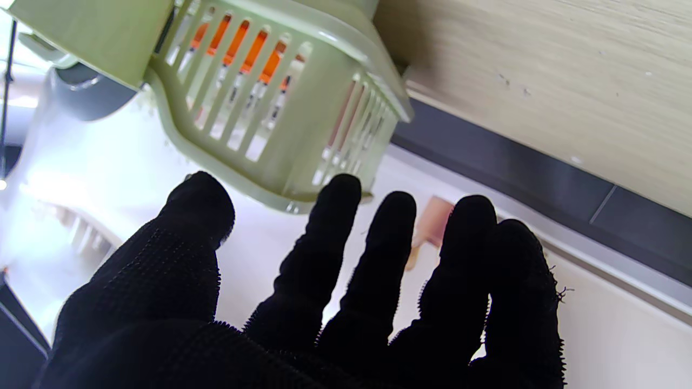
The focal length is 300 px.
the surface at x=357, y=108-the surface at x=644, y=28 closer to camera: the surface at x=644, y=28
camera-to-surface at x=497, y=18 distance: 8.1 inches
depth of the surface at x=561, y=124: 12.9 inches
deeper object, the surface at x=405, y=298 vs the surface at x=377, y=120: the surface at x=405, y=298
